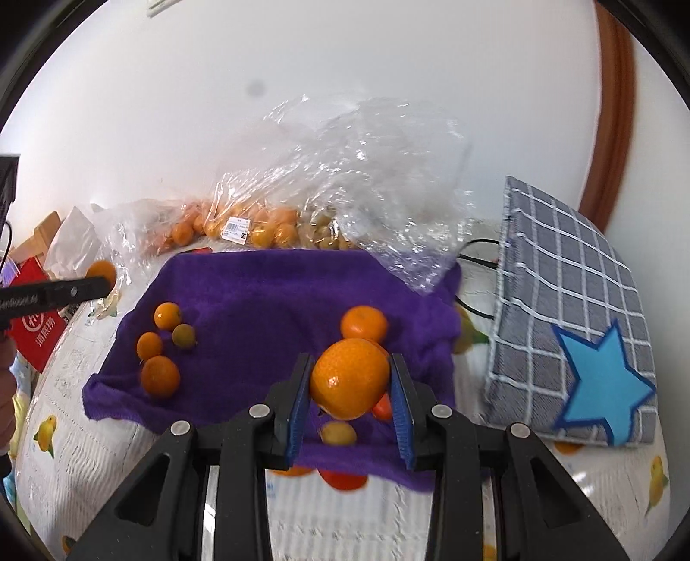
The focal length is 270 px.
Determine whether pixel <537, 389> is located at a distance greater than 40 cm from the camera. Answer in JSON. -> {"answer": false}
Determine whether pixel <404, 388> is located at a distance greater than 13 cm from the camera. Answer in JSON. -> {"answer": false}
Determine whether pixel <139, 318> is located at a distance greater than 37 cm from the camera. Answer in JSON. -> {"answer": false}
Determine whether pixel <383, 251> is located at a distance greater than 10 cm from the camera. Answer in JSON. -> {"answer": true}
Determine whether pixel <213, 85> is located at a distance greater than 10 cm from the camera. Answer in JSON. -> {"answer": true}
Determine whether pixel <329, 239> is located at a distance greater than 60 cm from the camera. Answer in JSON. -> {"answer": false}
